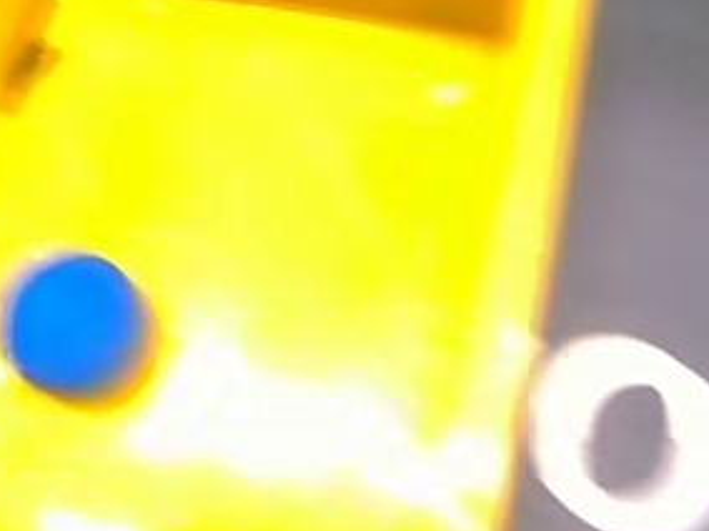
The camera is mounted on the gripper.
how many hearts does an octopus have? An octopus has three hearts.
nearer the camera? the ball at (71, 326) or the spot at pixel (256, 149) ball at (71, 326)
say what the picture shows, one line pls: A blurry close-up of a round blue object on a yellow tray-like surface, with a white ring on the grey area beside it.
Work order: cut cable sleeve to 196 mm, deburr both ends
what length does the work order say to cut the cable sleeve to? The cable sleeve should be cut to 196 mm.
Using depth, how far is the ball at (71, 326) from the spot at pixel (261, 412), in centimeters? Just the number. 4.8
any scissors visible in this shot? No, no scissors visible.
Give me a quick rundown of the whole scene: A bright yellow tray-like surface fills most of the view, with a round blue object on it at the left and strong glare near the bottom. To the right is a grey surface with a white ring at the lower corner. The image is quite blurry.
